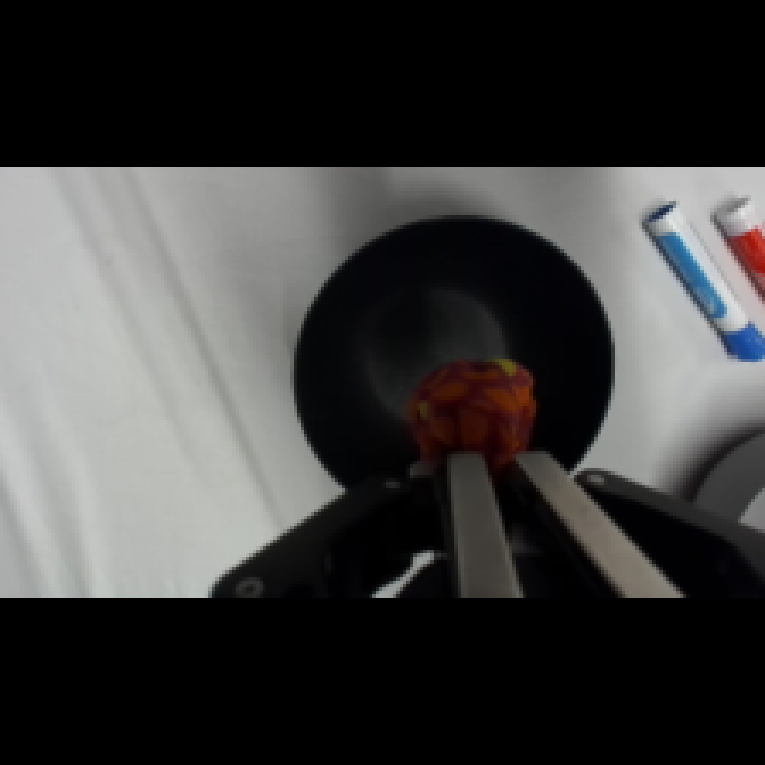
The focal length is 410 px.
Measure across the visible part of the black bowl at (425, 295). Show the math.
True size ≈ 16.7 cm
Opposite edges: (300, 360), (609, 336)
Apparent size = √((609 − 300)² + (360 − 336)²) = 310 px
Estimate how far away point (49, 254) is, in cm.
26.0
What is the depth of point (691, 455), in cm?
30.4
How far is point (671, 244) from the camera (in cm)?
25.4
